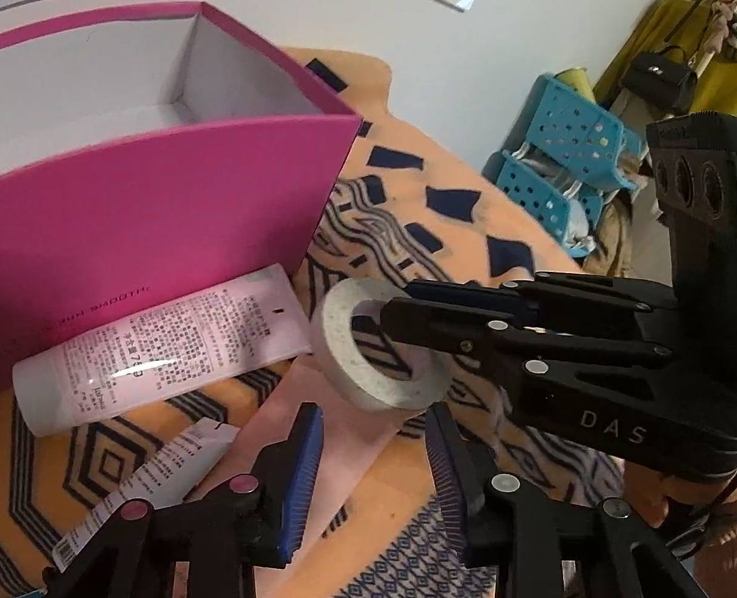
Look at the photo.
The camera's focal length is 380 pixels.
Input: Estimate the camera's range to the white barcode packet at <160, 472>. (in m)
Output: approximately 0.108 m
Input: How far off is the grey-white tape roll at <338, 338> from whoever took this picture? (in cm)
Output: approximately 13.1 cm
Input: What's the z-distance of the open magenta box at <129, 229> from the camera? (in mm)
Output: approximately 114 mm
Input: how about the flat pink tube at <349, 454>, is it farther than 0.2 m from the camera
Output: no
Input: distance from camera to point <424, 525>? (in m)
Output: approximately 0.148 m
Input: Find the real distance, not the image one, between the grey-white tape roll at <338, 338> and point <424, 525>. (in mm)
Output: approximately 98 mm
